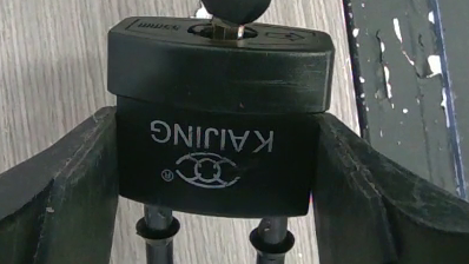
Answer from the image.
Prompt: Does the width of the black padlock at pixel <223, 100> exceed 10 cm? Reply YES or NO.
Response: NO

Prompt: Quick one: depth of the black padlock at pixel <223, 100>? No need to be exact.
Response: 12 cm

